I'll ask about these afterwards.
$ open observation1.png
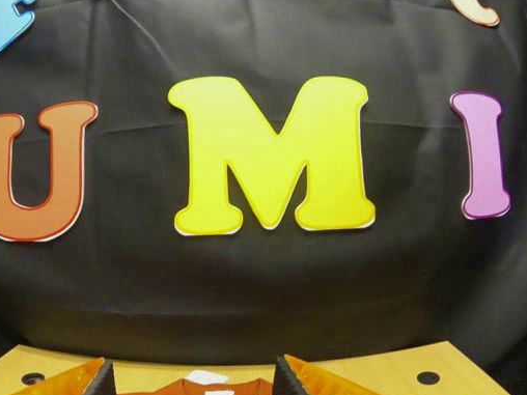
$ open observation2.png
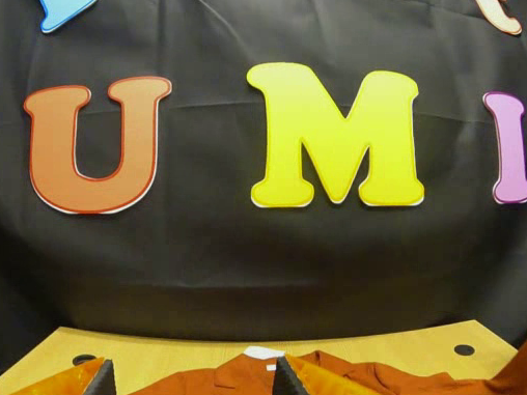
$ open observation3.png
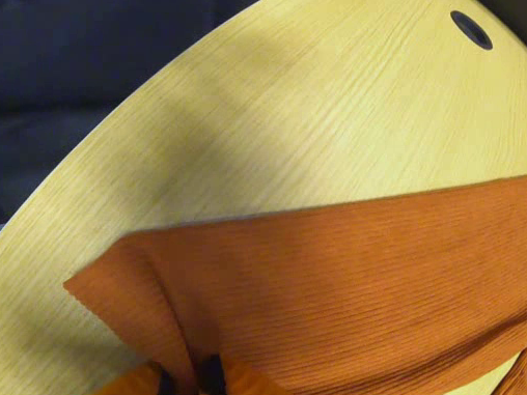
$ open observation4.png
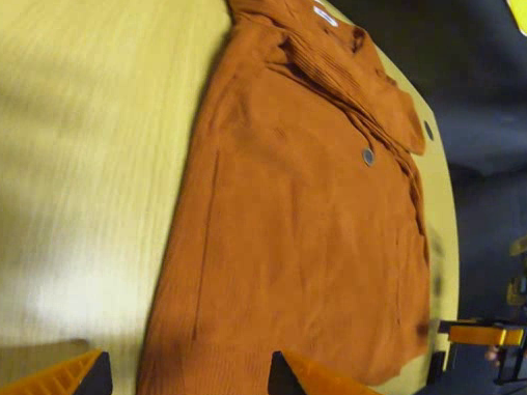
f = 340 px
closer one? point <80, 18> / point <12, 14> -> Point <12, 14>
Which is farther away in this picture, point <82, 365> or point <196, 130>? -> Point <196, 130>
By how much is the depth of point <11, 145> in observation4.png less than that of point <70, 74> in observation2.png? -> 410 mm
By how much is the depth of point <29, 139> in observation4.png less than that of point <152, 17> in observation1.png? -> 380 mm
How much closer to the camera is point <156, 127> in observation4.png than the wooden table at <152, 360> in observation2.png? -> 349 mm
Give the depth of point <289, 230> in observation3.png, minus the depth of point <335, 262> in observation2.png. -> -447 mm
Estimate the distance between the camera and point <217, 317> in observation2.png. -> Roughly 618 mm
